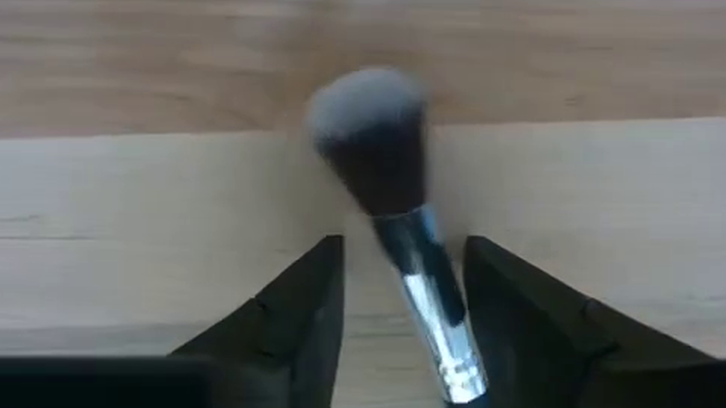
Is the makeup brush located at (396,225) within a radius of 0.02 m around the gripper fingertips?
Yes

